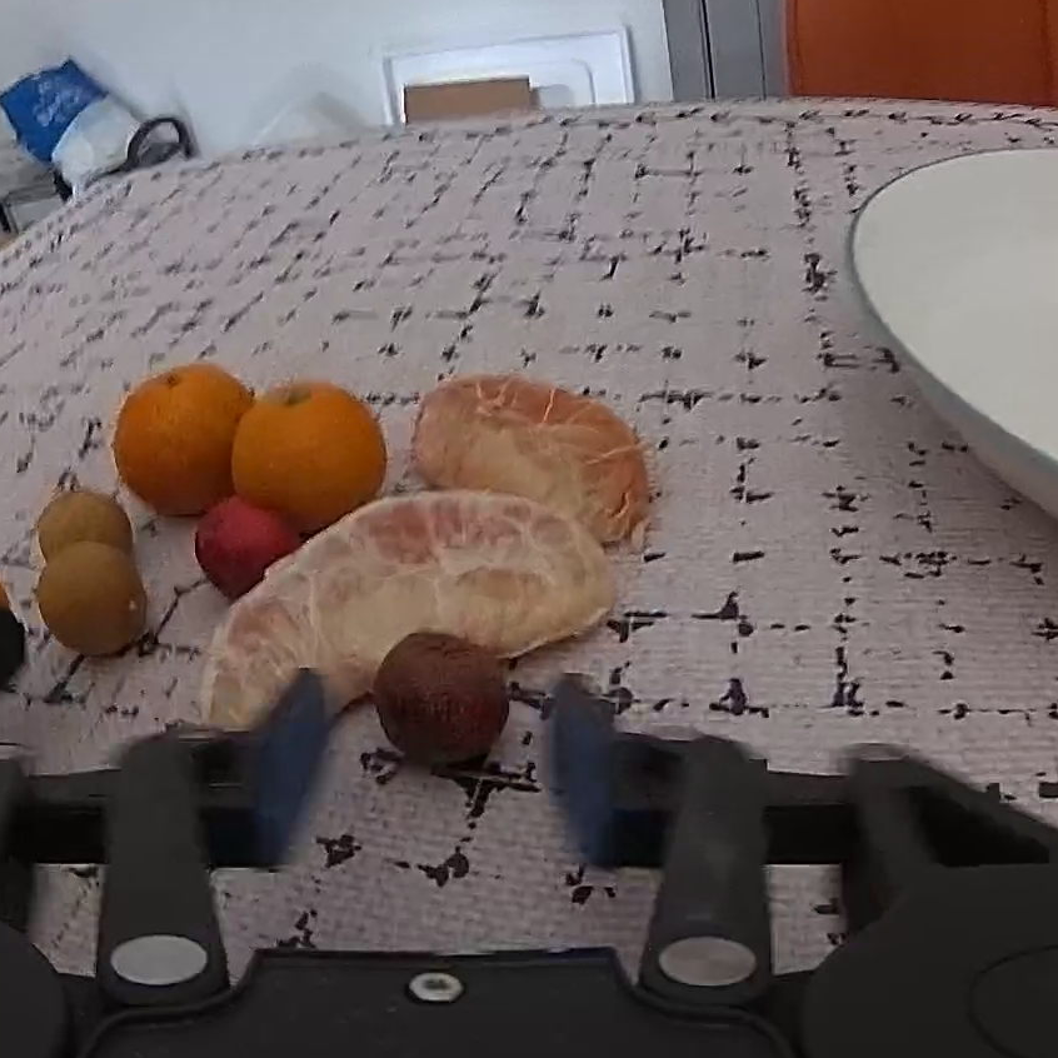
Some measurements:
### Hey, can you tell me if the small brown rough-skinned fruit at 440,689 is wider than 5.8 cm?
No

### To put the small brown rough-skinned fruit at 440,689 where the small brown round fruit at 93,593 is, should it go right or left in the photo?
Left

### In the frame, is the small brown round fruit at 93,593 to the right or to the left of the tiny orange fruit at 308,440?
Left

